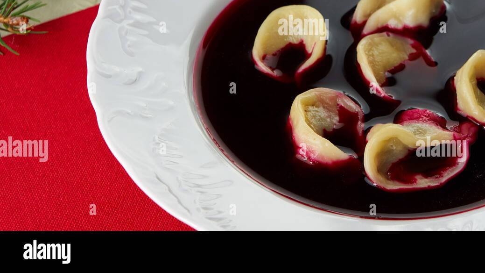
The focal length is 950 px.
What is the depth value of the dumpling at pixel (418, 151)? 34.4 cm
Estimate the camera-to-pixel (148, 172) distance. 32.6 cm
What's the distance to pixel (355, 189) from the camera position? 33.6 cm
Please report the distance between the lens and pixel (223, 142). 35.1 cm
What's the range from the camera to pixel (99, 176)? 36.5 cm
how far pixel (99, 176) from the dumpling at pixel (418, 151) 12.3 cm
